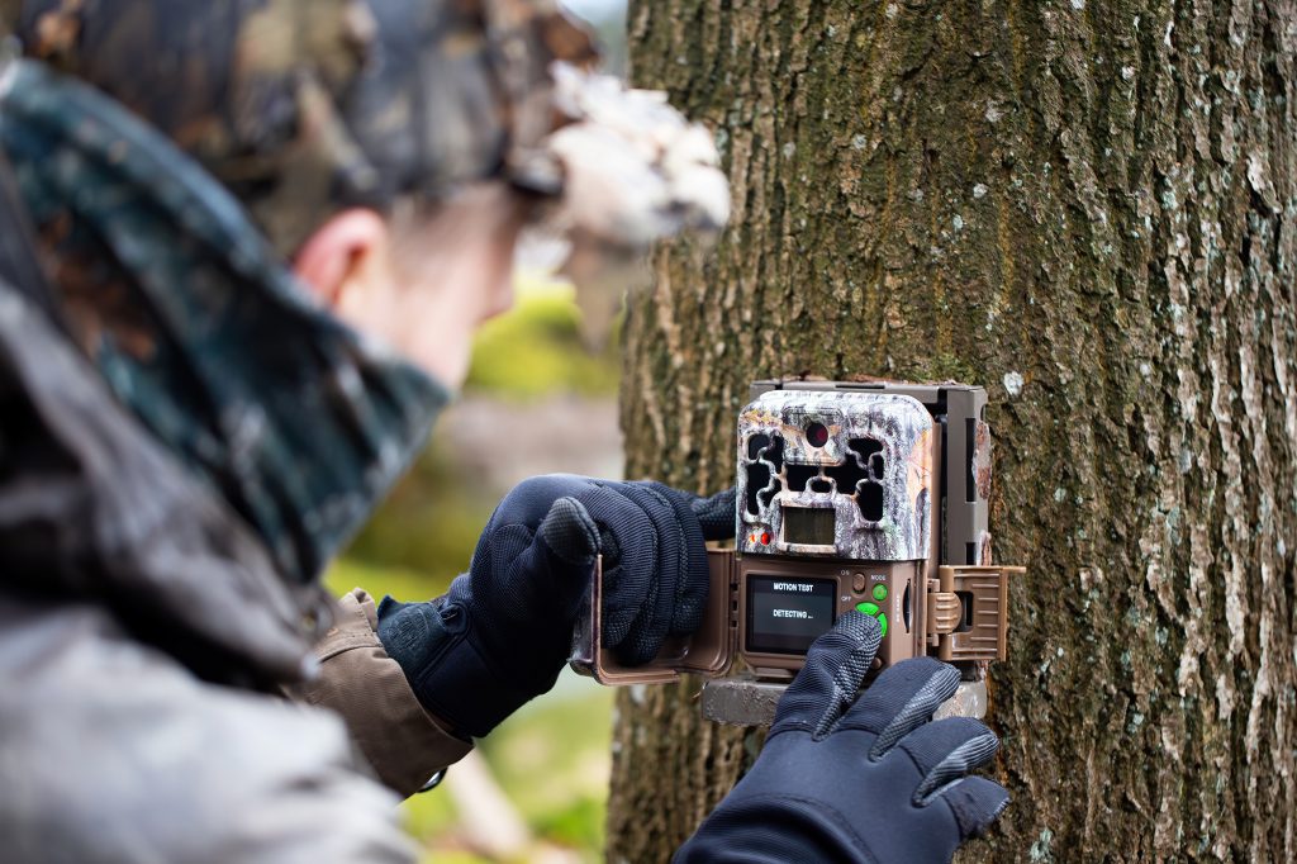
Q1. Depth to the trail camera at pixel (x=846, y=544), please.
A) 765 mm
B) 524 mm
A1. A

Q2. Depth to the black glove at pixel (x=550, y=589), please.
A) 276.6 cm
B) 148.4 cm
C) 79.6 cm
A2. C

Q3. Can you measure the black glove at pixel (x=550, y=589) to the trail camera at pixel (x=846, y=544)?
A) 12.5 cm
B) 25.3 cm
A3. A

